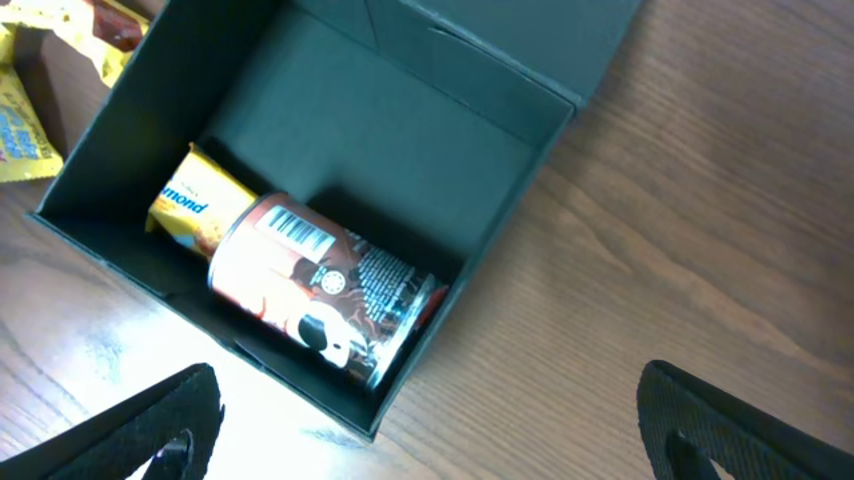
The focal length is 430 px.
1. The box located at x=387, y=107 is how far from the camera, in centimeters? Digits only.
27.8
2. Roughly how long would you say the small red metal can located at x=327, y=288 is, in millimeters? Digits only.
102
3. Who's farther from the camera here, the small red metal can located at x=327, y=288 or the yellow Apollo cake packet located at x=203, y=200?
yellow Apollo cake packet
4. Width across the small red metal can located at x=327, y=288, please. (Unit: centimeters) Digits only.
6.1
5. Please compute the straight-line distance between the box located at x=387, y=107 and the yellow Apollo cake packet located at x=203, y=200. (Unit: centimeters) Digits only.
12.5
